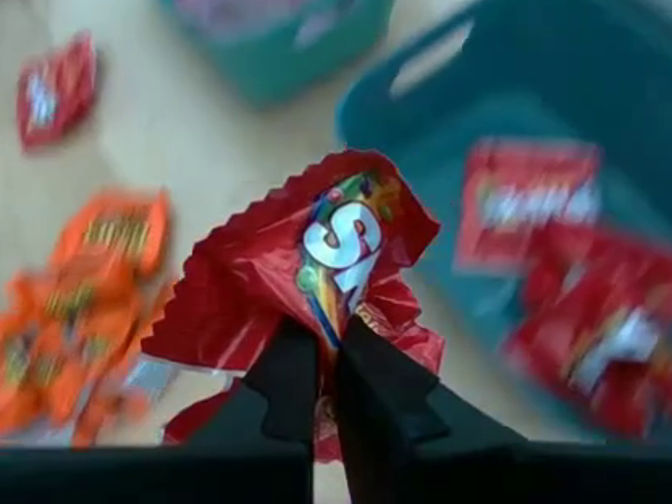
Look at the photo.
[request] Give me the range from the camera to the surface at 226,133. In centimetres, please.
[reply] Maybe 33.5 cm.
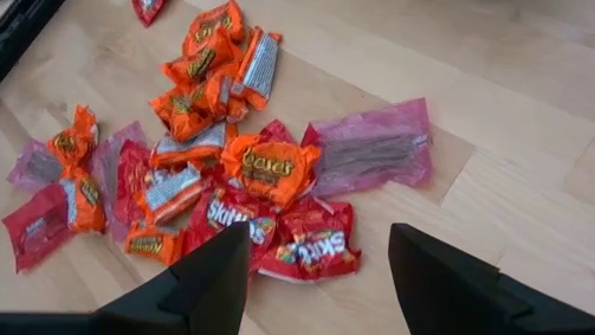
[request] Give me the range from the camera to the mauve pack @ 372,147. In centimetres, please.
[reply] Maybe 28.0 cm.
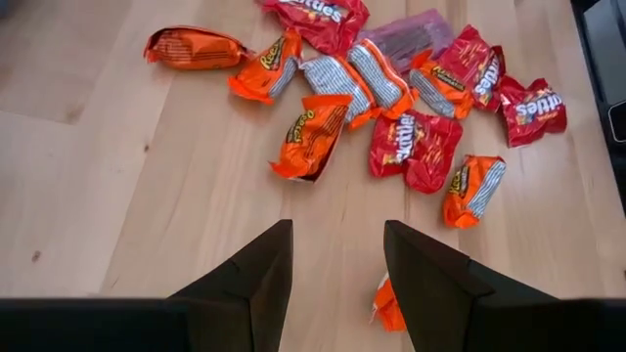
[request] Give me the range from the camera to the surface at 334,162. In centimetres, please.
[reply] Maybe 24.1 cm.
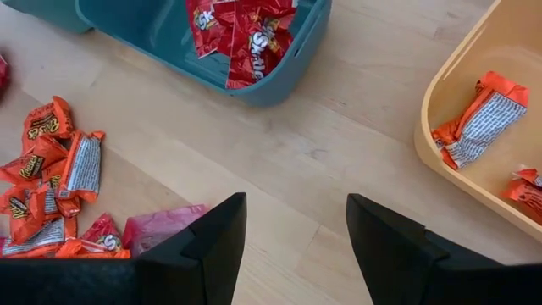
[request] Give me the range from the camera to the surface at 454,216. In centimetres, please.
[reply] Maybe 21.2 cm.
